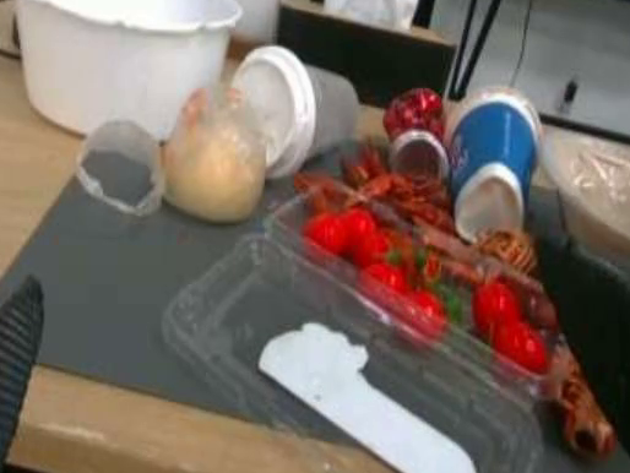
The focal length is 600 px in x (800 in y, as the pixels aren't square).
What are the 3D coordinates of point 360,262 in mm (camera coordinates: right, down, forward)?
(31, 14, 420)

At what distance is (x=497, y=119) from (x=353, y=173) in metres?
0.13

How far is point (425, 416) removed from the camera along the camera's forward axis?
1.092ft

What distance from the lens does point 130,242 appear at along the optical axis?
39.6 cm

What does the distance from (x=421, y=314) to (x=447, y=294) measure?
44mm

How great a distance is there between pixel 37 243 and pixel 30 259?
1.8 cm

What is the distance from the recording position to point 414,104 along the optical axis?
61.7cm

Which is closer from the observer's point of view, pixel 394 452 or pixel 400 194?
pixel 394 452

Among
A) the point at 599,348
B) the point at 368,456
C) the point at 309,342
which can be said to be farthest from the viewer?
the point at 309,342

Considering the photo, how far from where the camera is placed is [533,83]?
300.6 cm

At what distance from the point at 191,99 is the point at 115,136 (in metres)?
0.06

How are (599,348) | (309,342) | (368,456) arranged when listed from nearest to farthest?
(599,348)
(368,456)
(309,342)

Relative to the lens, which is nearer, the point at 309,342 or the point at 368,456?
the point at 368,456

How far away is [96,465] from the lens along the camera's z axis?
26.7cm

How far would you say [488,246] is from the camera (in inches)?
18.78

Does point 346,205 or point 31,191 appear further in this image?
point 346,205

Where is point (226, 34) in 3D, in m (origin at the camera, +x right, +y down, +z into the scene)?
(-0.079, -0.134, 0.527)

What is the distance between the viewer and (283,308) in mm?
367

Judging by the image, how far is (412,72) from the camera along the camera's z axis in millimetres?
755

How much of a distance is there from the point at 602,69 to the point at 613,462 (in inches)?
117.56

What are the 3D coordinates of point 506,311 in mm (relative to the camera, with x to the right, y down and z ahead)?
(120, 36, 395)

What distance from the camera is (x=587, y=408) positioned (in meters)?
0.34

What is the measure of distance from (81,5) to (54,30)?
160 mm
